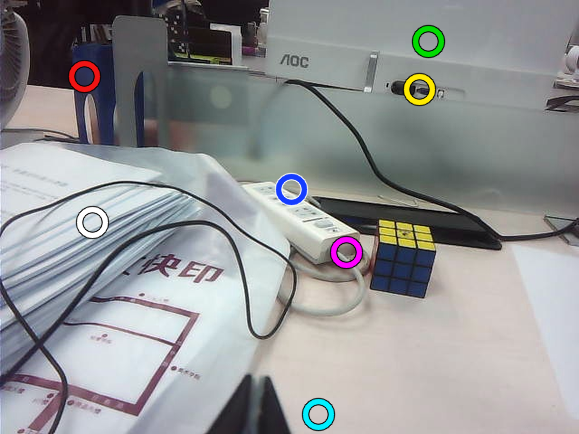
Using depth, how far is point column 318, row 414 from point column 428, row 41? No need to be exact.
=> around 26 inches
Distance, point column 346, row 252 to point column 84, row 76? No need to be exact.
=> around 16 inches
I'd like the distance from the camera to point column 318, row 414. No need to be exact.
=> around 11 inches
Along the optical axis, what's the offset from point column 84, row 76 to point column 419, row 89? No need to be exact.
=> around 9 inches
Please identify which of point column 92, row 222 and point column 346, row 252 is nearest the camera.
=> point column 92, row 222
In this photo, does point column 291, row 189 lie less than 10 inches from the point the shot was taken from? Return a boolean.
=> false
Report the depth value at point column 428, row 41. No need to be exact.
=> around 29 inches
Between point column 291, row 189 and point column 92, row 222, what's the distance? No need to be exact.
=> around 15 inches
